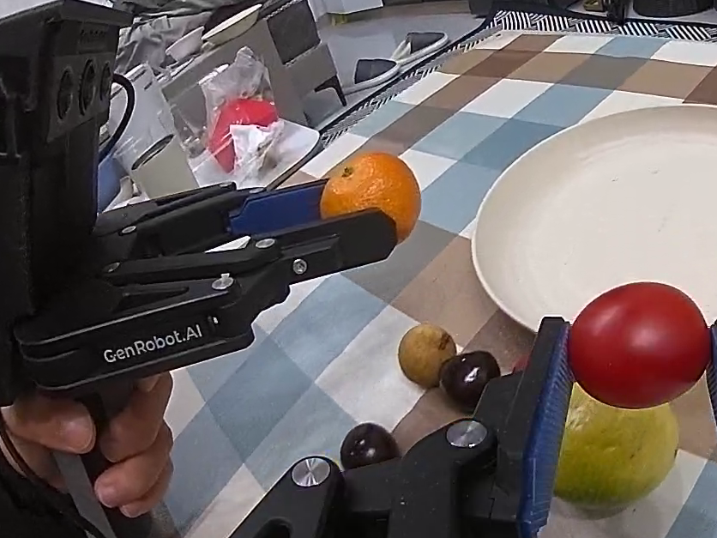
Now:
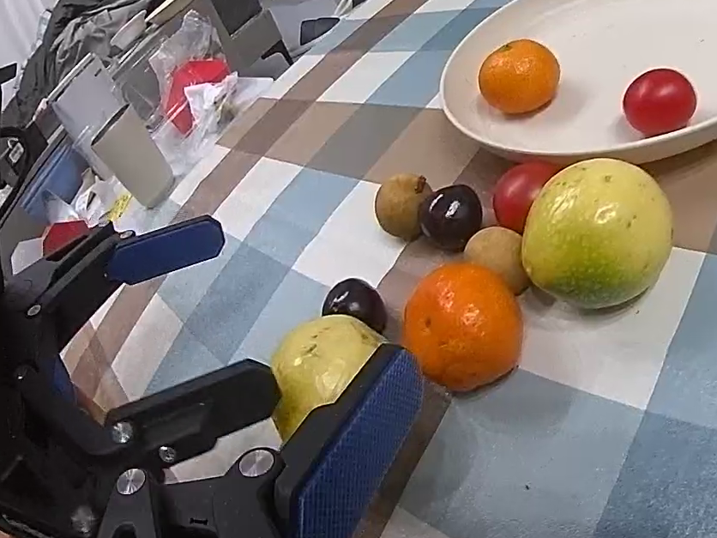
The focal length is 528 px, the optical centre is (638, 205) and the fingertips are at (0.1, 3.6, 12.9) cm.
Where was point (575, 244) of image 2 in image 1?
[579, 468]
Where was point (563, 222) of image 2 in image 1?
[570, 445]
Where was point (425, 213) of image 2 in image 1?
[446, 373]
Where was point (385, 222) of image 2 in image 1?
[407, 371]
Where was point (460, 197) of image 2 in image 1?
[480, 363]
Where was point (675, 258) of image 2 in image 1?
[678, 464]
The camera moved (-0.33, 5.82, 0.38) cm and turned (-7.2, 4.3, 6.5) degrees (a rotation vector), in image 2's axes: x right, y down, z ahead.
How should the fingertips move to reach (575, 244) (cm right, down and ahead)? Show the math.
In image 1: (579, 468)
Lens distortion: too large to triangulate
Depth ≈ 16.9 cm
Right of the camera = (x - centre x) * depth / focal length = (575 - 638) * 16.9 / 528 = -2.0 cm
Down from the camera = (y - centre y) * depth / focal length = (244 - 205) * 16.9 / 528 = 1.2 cm
Offset = (right, down, depth) - fingertips = (-2.0, 1.2, 16.9) - (0.1, 3.6, 12.9) = (-2.1, -2.4, 4.0) cm
Between the fingers? no
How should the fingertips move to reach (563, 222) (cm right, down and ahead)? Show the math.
In image 1: (570, 445)
Lens distortion: too large to triangulate
Depth ≈ 17.0 cm
Right of the camera = (x - centre x) * depth / focal length = (563 - 638) * 17.0 / 528 = -2.4 cm
Down from the camera = (y - centre y) * depth / focal length = (222 - 205) * 17.0 / 528 = 0.5 cm
Offset = (right, down, depth) - fingertips = (-2.4, 0.5, 17.0) - (0.1, 3.6, 12.9) = (-2.5, -3.1, 4.1) cm
Between the fingers? no
